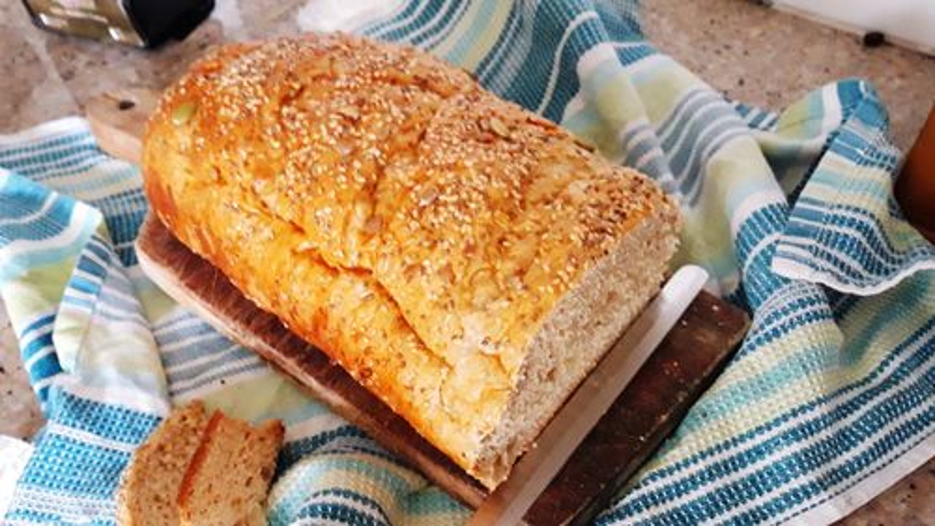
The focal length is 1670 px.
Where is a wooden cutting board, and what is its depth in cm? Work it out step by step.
Pixel: (380, 422)
Edges: (139, 248), (661, 438)
Apparent span = √((661 - 139)² + (438 - 248)²) = 556 px
Real span ≈ 23.5 cm
Depth = focal length · real span / apparent span = 1670 · 23.5 / 556 = 70.6 cm
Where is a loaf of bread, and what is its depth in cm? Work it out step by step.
Pixel: (410, 227)
Edges: (163, 96), (612, 339)
Apparent span = √((612 - 163)² + (339 - 96)²) = 511 px
Real span ≈ 20.8 cm
Depth = focal length · real span / apparent span = 1670 · 20.8 / 511 = 68.0 cm
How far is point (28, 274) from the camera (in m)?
0.78
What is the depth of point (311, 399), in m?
0.74
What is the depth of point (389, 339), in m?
0.67
